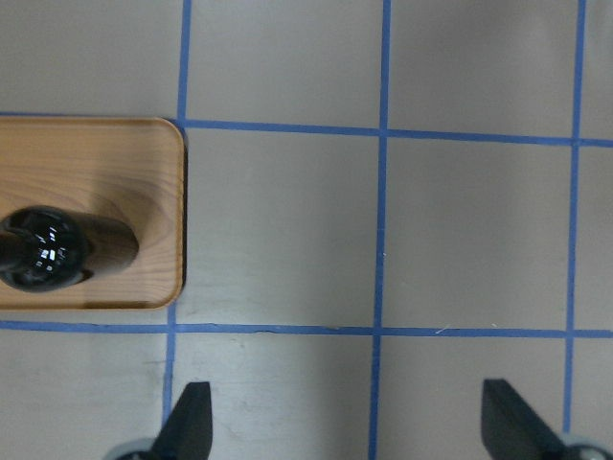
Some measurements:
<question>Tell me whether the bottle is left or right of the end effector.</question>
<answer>left</answer>
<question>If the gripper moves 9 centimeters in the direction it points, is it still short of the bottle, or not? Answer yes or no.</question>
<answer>yes</answer>
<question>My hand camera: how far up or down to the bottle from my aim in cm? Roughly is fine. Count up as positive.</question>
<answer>2</answer>
